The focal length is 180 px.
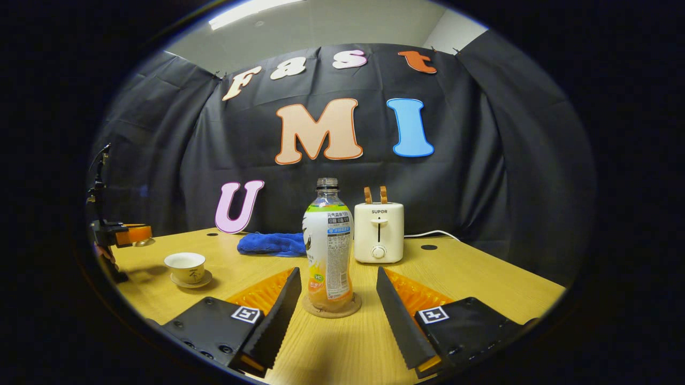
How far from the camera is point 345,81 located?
0.724m

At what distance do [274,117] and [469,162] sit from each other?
1.034 metres

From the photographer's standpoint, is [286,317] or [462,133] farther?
[462,133]

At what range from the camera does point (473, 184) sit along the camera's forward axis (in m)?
0.642

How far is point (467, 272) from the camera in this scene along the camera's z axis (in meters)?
0.279

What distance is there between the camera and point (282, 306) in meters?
0.082

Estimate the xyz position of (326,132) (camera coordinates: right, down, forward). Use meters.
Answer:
(-0.073, -0.339, 0.738)

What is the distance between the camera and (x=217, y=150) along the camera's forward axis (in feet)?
2.835

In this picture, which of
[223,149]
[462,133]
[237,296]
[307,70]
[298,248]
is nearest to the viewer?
[237,296]

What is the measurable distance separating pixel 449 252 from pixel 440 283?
0.731ft

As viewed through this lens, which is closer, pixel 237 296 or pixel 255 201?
pixel 237 296

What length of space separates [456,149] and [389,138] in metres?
0.333

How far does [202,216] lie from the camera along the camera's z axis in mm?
823

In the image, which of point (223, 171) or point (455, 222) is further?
point (223, 171)

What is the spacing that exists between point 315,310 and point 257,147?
903mm

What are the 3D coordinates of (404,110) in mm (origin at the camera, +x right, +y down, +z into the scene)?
(298, -474, 692)

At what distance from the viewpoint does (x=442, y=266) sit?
33.9 cm

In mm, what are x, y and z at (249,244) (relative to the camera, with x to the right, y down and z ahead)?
(-278, 160, 441)

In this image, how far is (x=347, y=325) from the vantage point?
172mm

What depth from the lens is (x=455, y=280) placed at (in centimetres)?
25.9

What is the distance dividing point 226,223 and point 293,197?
41.9 centimetres

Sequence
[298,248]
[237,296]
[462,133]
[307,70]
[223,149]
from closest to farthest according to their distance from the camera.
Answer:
[237,296] → [298,248] → [462,133] → [307,70] → [223,149]

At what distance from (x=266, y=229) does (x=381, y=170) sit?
674 mm
